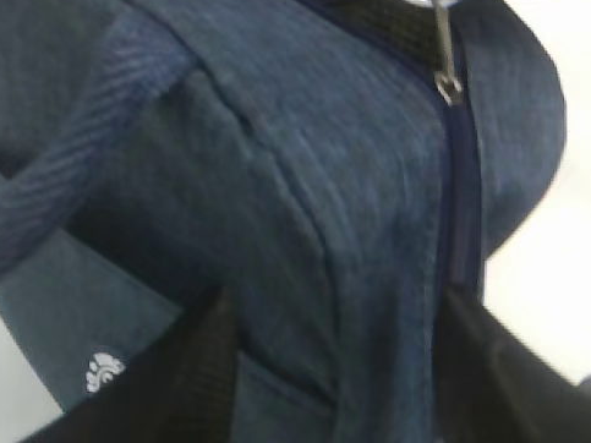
<question>the move, not forward, that aims the claw at the fabric @ x=334, y=256?
A: left by 0 inches, up by 1 inch
B: left by 0 inches, down by 1 inch</question>
<answer>A: left by 0 inches, up by 1 inch</answer>
<question>please estimate depth for the fabric @ x=334, y=256
A: 2 inches
B: 4 inches
C: 1 inch</question>
<answer>B: 4 inches</answer>
